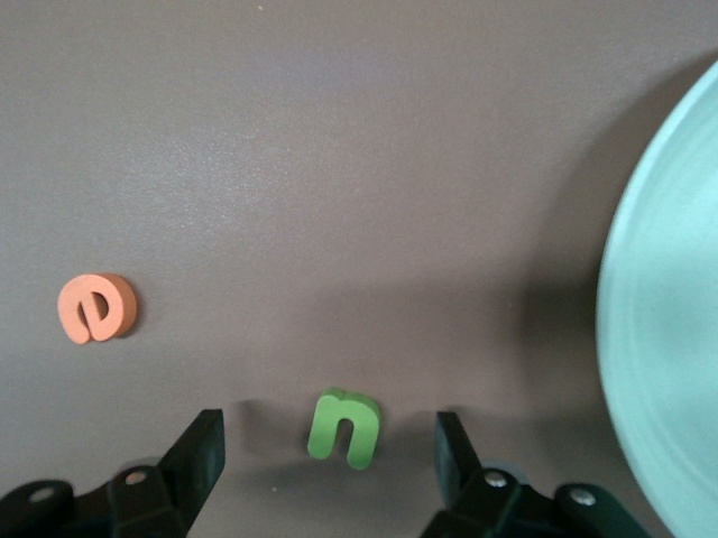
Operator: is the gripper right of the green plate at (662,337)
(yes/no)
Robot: no
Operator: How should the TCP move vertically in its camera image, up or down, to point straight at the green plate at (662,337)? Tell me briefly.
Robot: Needs to go up.
